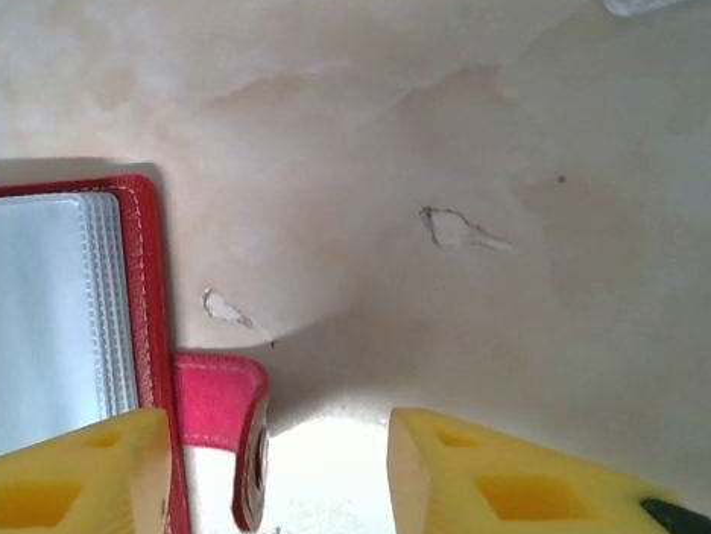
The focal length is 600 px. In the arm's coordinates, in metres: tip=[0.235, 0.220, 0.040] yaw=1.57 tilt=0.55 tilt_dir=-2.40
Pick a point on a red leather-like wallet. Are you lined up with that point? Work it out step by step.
Red leather-like wallet: pixel (211, 396)
Spot straight below the gripper: (337, 375)
Offset right in the image ≈ -0.028 m
Offset up in the image ≈ -0.008 m
Image right, in the arm's axes = (cos(yaw), sin(yaw)) = (cos(1.57), sin(1.57)) = (0.001, 1.000)
Image up, in the arm's axes = (-sin(yaw), cos(yaw)) = (-1.000, 0.001)
Move = offset right × image right + offset up × image up = -0.028 × (0.001, 1.000) + (-0.008) × (-1.000, 0.001) = (0.008, -0.028) m
New position = tip + move = (0.235, 0.220) + (0.008, -0.028) = (0.243, 0.192) m
Distance to move = √(0.008² + (-0.028)²) = 0.029 m
Lined up (within 0.02 m)? 0.029 ≥ 0.02, so no
